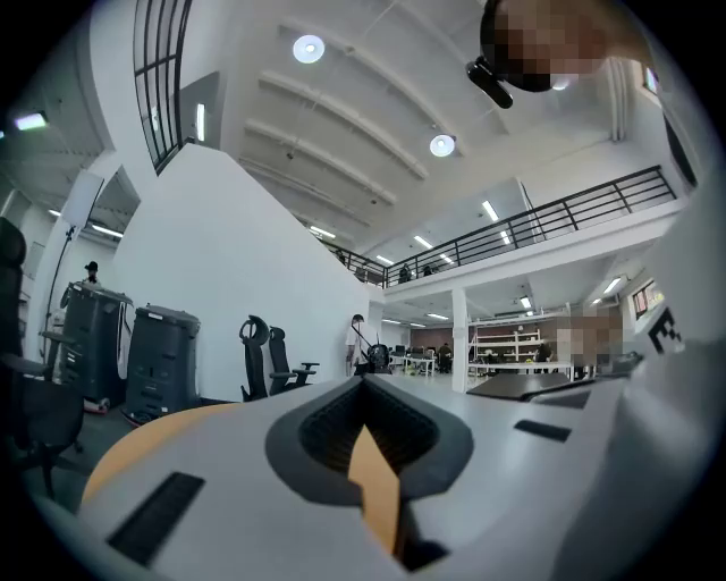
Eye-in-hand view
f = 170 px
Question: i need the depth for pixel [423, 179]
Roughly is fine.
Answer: Approximately 513 centimetres

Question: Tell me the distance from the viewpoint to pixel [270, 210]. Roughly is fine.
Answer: Approximately 236 centimetres

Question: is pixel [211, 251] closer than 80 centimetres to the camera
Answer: No

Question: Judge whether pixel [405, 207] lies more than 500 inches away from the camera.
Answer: No

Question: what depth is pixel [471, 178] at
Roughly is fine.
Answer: Approximately 407 centimetres

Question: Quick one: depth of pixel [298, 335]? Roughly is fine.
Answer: Approximately 240 centimetres

